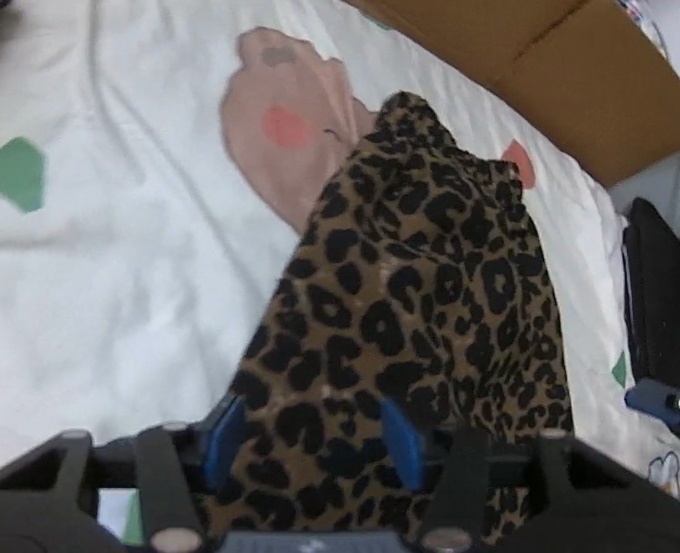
depth at point 530,335	312 mm
depth difference (point 210,289 farther than point 458,531)	168 mm
point 113,111 distance from lens	235 mm
